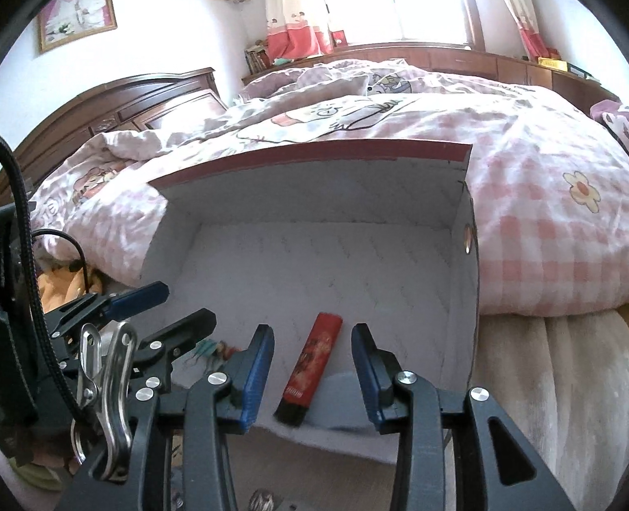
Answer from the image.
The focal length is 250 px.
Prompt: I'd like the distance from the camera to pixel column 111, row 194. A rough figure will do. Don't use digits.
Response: fifteen inches

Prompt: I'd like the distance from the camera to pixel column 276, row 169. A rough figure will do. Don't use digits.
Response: seven inches

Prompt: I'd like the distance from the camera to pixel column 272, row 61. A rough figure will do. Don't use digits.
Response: seventy-two inches

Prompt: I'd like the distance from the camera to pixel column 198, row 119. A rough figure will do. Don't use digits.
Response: fifty-four inches

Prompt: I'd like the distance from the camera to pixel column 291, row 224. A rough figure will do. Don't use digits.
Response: nine inches

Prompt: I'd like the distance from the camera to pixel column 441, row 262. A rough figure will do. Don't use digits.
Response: seven inches

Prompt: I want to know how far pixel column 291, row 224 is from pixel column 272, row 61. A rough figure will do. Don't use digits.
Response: ninety-six inches

